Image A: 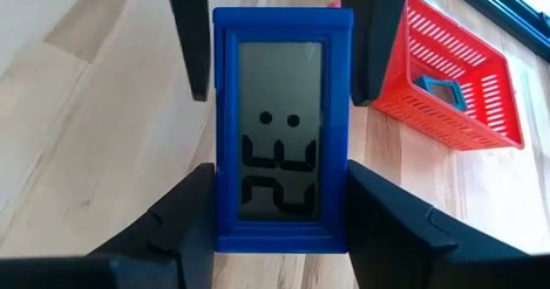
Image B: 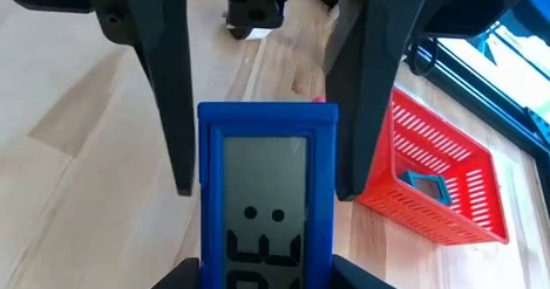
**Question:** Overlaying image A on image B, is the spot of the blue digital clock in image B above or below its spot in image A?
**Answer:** below

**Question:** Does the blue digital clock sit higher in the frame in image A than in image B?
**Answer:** yes

